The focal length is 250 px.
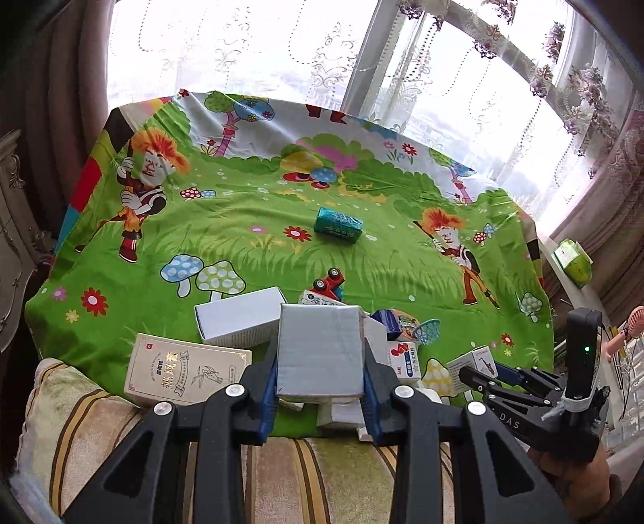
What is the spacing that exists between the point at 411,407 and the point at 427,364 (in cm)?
23.6

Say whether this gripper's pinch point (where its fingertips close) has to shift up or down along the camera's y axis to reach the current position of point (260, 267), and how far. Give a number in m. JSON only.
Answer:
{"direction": "up", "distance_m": 0.048}

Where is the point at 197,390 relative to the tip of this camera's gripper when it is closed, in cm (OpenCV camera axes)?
(-8.4, 4.3, 1.5)

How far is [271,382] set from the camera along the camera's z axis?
0.088 m

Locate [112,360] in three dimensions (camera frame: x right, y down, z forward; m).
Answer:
(-0.191, 0.076, 0.163)

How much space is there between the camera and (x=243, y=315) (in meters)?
0.207

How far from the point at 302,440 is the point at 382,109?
27.50 inches

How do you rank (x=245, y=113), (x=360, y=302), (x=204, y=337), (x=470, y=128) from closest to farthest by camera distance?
(x=204, y=337), (x=360, y=302), (x=245, y=113), (x=470, y=128)

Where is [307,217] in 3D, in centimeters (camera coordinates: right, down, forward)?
(-1.6, -10.0, 39.6)

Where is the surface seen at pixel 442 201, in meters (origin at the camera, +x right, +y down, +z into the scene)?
(0.307, -0.190, 0.533)

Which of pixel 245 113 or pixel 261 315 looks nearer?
pixel 261 315

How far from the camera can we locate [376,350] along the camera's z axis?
180 mm

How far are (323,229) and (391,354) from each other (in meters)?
0.217

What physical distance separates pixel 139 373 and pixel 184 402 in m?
0.041

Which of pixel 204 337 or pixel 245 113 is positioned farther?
pixel 245 113

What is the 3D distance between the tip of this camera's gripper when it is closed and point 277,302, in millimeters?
105

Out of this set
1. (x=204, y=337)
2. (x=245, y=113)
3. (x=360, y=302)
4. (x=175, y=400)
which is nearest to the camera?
(x=175, y=400)

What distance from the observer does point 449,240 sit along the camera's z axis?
48.1 centimetres

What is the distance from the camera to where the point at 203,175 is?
39.1 cm

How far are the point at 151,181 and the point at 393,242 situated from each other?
0.422m

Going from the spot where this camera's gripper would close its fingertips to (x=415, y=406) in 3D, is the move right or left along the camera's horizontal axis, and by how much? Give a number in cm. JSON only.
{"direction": "right", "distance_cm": 3.2}

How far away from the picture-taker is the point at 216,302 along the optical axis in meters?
0.208

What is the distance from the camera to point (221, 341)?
0.194m

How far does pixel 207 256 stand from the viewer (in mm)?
285

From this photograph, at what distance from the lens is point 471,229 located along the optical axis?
49.3 centimetres

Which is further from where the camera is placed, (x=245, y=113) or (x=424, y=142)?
(x=424, y=142)

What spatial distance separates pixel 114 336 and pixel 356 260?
32.2 centimetres
